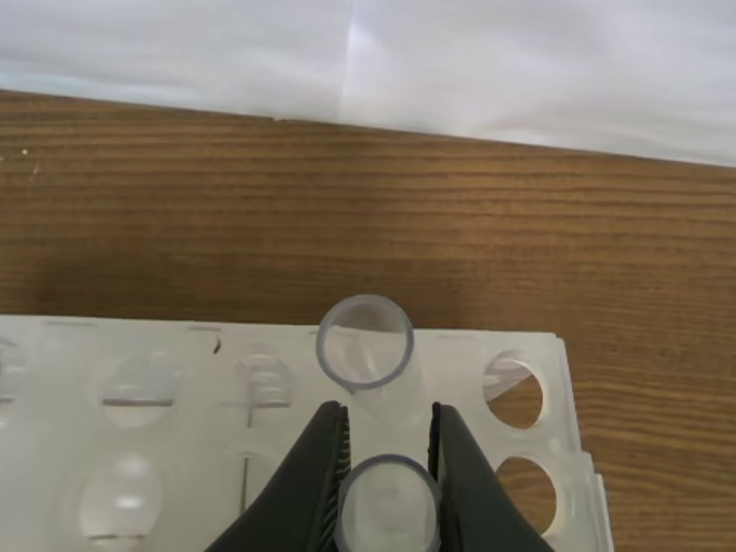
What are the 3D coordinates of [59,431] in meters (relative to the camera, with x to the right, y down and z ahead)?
(-0.064, 0.032, 0.106)

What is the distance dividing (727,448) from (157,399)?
0.23 metres

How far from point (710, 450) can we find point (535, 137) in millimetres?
173

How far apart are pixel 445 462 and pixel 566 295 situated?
7.39 inches

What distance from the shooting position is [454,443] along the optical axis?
0.246 feet

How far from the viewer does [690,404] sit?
22.1cm

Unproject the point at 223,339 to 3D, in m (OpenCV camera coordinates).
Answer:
(-0.033, 0.015, 0.117)

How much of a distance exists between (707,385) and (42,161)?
328 mm

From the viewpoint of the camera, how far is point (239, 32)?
22.2 cm

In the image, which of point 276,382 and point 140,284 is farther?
point 140,284

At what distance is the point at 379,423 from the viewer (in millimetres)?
110

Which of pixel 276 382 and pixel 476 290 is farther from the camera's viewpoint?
pixel 476 290

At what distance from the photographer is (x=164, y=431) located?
0.11 metres

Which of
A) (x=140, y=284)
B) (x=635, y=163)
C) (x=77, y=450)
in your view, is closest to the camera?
(x=77, y=450)

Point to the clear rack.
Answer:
(54, 422)

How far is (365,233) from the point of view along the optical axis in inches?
9.43

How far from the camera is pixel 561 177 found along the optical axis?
270mm

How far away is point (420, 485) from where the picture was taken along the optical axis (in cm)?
7.2
